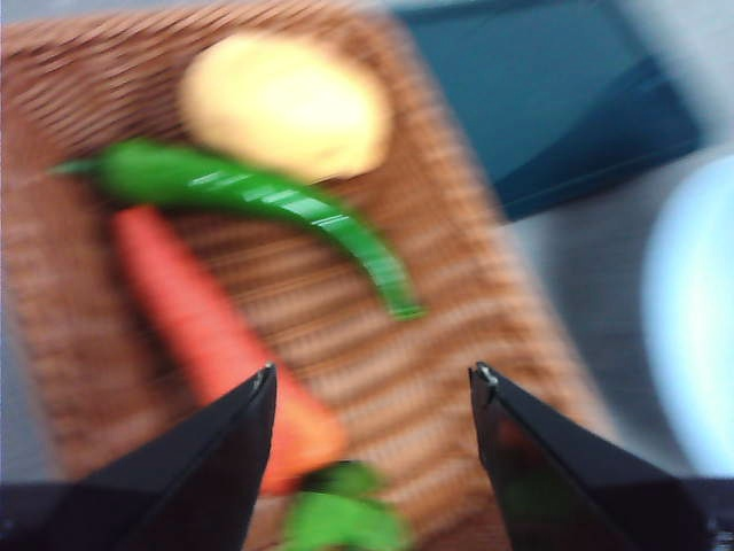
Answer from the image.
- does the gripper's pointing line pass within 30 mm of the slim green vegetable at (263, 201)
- No.
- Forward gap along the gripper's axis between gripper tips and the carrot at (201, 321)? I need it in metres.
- 0.086 m.
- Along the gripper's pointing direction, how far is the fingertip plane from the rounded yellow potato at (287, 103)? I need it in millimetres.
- 130 mm.
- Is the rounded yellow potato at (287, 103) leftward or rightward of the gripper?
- Left.
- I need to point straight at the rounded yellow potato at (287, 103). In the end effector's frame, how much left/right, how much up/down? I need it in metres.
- 0.039 m to the left / 0.062 m up.
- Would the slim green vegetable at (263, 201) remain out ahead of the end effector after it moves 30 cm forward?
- No.
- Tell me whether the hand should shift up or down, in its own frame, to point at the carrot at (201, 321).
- Down.
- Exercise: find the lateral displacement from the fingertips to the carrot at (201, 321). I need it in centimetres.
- 7.4 cm to the left.
